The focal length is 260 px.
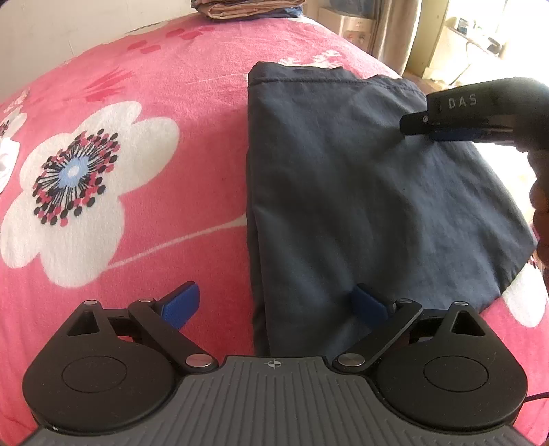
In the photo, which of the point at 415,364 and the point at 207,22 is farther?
the point at 207,22

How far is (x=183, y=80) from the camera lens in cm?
28.6

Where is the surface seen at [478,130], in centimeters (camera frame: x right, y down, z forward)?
(12.7, -5.7, 11.3)

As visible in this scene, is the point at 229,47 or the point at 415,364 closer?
the point at 415,364

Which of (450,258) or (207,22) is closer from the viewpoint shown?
(450,258)

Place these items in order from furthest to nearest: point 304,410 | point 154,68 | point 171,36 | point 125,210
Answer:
point 171,36, point 154,68, point 125,210, point 304,410

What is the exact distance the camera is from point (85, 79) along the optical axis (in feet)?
1.082

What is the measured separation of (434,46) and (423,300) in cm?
178.7

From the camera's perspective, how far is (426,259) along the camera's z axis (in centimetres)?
15.0

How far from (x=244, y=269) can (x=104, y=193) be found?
0.491 feet

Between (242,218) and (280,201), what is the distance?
0.038 metres

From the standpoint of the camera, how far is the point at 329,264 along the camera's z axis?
14.3cm

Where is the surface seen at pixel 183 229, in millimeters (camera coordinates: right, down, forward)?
(-67, 5, 180)

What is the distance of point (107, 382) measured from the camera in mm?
43

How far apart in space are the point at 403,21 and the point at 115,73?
1436 mm

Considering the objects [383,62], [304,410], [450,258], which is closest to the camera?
[304,410]

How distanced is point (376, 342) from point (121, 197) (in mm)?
215

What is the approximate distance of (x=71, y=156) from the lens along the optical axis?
0.717 feet

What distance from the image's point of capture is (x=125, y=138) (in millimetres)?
230

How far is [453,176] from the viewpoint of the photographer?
182 mm

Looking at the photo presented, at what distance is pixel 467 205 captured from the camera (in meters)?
0.173

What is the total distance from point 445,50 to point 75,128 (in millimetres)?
1937

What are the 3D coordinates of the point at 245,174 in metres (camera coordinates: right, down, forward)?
(-0.024, -0.039, 0.203)
